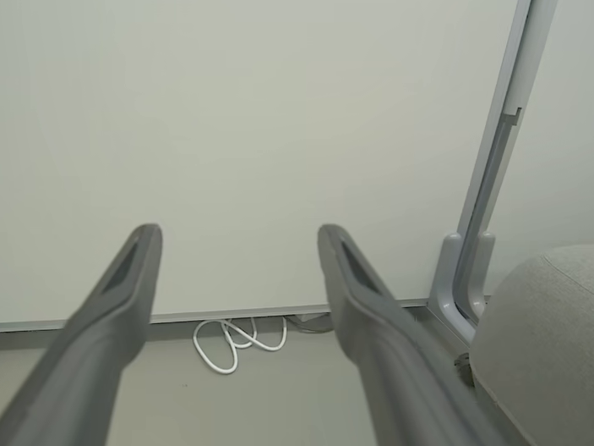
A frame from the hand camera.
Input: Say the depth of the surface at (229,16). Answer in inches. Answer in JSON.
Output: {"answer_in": 24.1}
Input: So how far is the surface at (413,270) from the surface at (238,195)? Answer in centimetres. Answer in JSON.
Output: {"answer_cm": 42.3}
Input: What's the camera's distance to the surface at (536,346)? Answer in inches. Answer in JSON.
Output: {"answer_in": 23.0}
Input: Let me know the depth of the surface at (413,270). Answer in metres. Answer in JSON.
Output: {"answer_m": 0.919}
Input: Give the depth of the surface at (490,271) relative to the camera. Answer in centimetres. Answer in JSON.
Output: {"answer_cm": 97.9}
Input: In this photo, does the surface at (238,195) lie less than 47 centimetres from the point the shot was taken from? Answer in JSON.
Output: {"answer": false}
